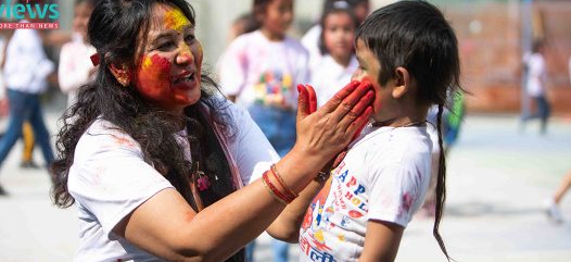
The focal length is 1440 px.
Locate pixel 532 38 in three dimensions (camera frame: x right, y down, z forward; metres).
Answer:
(4.59, -1.71, 26.81)

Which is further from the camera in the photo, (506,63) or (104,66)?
(506,63)

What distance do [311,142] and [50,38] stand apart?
1114cm

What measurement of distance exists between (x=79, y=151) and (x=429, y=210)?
7.74m

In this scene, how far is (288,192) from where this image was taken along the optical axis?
10.7 feet

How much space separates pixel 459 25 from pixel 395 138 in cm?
2411

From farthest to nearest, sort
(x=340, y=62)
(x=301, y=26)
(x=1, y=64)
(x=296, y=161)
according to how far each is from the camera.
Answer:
(x=301, y=26)
(x=1, y=64)
(x=340, y=62)
(x=296, y=161)

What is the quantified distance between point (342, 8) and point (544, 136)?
14.4 metres

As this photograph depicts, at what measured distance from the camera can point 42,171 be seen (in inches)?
629

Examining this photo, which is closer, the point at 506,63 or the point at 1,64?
the point at 1,64

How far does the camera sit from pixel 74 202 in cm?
404

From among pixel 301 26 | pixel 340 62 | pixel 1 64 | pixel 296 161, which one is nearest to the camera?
pixel 296 161

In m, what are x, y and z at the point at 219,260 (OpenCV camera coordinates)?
(-0.15, 0.30, 3.36)

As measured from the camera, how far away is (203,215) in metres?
3.32

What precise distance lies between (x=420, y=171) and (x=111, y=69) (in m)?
0.89

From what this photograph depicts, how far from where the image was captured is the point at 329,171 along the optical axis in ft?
12.6

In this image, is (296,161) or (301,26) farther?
(301,26)

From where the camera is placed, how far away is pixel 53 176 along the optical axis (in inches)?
168

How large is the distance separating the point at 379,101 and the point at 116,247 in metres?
0.76

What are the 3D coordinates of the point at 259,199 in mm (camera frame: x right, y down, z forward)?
(-58, 154, 3259)

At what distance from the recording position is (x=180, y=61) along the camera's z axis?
378 centimetres

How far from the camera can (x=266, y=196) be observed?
3259 mm

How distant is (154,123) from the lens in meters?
3.73
